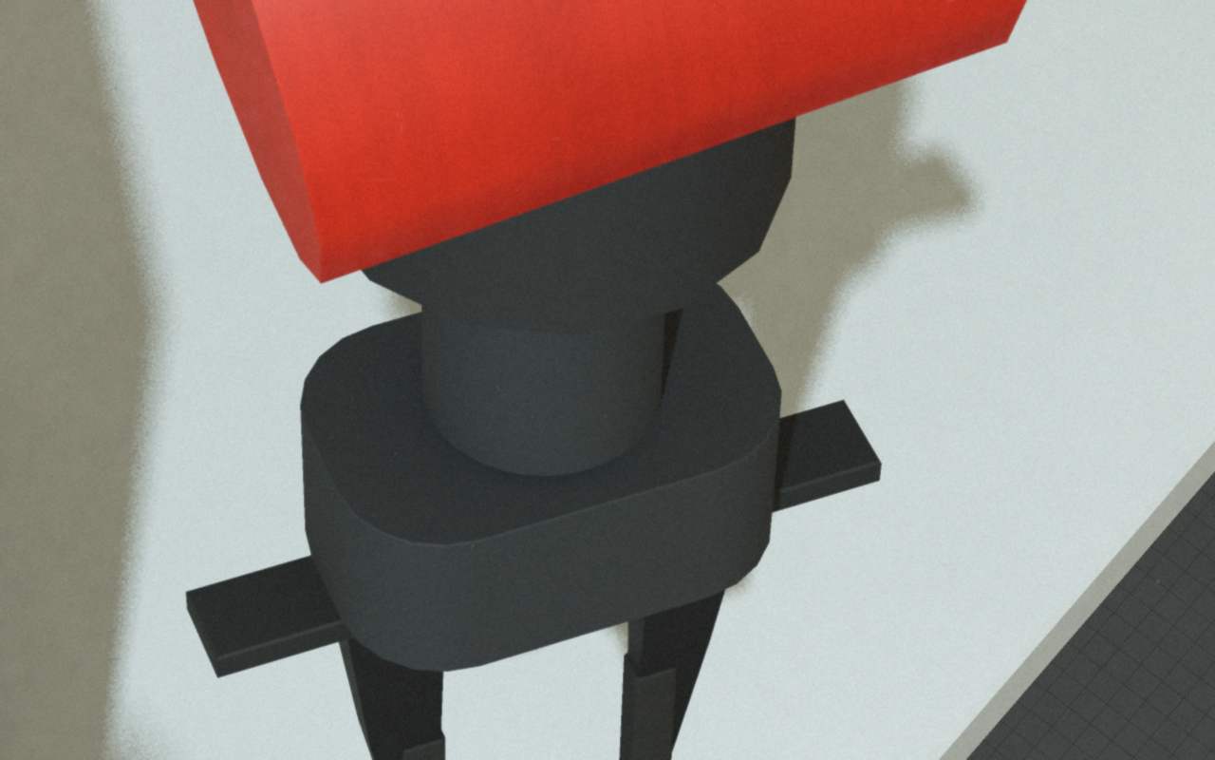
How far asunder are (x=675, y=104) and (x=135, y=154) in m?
0.442

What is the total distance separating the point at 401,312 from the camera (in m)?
1.072

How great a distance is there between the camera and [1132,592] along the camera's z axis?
1971 mm

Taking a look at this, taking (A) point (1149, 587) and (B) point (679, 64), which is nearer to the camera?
(B) point (679, 64)

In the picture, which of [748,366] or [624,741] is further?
[624,741]

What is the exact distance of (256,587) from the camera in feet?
2.637

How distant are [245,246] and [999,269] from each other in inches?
7.23

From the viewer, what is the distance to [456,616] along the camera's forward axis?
78.0cm

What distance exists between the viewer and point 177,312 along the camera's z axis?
3.522 feet

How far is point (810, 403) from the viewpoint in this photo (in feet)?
3.478

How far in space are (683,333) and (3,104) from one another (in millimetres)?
345

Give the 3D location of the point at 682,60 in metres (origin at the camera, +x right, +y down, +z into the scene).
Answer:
(0.011, -0.048, 0.662)

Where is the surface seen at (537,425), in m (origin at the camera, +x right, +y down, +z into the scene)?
(-0.012, 0.008, 0.763)

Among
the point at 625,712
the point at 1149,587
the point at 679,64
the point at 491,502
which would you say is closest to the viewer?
the point at 679,64

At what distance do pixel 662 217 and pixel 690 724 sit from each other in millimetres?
339

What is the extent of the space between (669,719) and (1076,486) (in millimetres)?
210

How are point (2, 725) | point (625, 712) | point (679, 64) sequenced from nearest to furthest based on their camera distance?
1. point (679, 64)
2. point (625, 712)
3. point (2, 725)

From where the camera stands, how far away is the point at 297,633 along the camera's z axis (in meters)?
0.797

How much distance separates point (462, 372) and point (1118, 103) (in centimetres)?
37.1

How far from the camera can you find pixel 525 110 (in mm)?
657

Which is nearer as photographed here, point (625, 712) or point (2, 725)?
point (625, 712)

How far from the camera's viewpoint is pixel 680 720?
2.865ft

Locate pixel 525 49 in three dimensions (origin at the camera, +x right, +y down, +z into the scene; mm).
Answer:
(-12, -48, 649)
